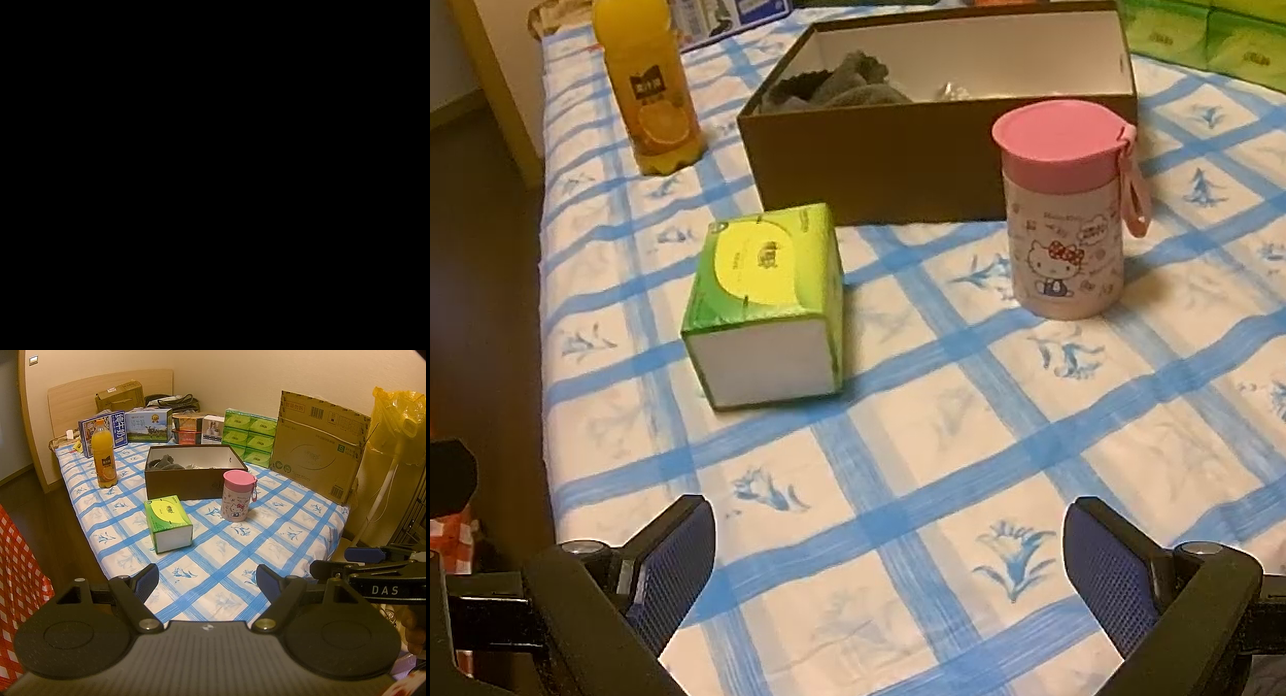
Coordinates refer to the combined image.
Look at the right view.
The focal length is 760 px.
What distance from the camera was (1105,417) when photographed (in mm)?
477

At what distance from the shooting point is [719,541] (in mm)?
464

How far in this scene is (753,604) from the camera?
42.7 centimetres

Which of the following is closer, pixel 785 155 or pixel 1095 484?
pixel 1095 484

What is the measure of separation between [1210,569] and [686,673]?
37.9 cm

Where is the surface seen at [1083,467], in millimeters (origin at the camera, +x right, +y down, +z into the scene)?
(137, 74, 453)

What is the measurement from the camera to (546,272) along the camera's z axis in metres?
0.767

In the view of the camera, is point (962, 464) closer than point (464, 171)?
Yes

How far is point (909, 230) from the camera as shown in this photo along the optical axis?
67.6 cm

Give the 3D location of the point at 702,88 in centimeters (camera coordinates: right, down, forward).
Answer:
(-22.7, -37.3, 105.5)

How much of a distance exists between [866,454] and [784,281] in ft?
0.416

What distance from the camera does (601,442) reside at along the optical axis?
1.807ft

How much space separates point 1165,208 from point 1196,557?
601 mm

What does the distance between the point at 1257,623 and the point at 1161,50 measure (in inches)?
36.06

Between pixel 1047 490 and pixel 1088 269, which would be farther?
pixel 1088 269

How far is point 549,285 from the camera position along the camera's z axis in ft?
2.425

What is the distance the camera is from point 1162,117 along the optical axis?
0.747m
